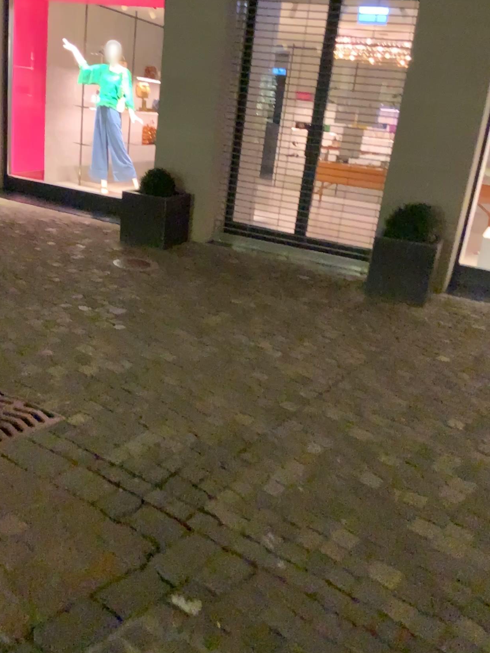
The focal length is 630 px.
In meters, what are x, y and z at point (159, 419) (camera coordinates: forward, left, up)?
(2.91, 0.40, -0.43)

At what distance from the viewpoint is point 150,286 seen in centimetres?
469

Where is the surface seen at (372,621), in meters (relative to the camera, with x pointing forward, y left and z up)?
(1.89, -0.37, -0.87)

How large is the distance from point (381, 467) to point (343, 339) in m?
1.54

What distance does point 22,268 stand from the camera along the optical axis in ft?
15.7

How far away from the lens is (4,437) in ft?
8.55

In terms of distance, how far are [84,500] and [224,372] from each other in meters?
1.35

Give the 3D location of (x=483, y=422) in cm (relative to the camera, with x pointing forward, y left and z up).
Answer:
(323, -120, -48)

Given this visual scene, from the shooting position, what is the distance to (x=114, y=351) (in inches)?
141

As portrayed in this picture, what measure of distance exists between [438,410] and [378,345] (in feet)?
2.97

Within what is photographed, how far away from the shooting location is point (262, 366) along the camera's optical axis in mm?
3617

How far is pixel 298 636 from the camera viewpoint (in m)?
1.79

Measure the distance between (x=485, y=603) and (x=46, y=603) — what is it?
133 centimetres

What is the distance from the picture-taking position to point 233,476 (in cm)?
254

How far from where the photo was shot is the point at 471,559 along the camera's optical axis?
2.22 meters

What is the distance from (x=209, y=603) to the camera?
187 centimetres

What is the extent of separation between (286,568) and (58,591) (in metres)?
0.72

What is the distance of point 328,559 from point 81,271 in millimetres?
3356
